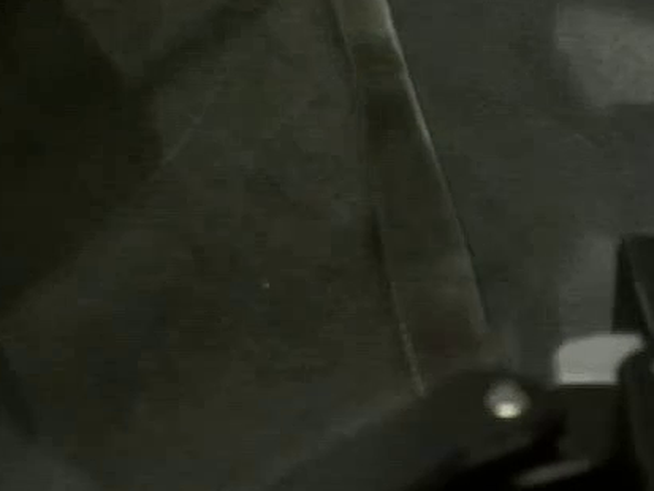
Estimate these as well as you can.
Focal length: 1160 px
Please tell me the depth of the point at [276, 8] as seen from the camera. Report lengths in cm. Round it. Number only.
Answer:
23
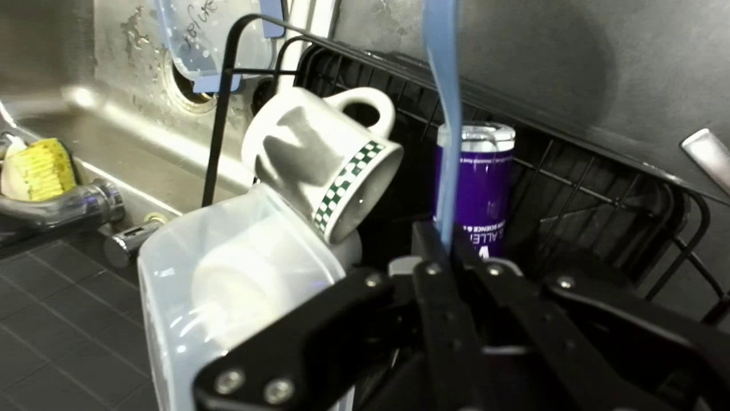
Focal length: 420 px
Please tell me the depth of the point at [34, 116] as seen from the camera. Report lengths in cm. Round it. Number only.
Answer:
62
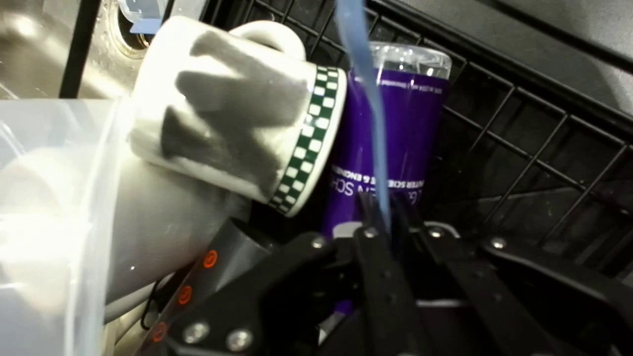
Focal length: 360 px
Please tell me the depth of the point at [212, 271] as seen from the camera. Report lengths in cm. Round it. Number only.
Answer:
20
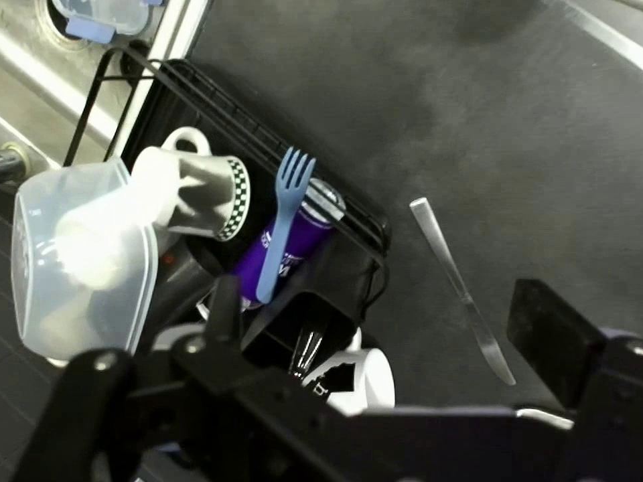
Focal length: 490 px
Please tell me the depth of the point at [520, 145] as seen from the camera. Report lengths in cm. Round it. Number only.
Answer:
44
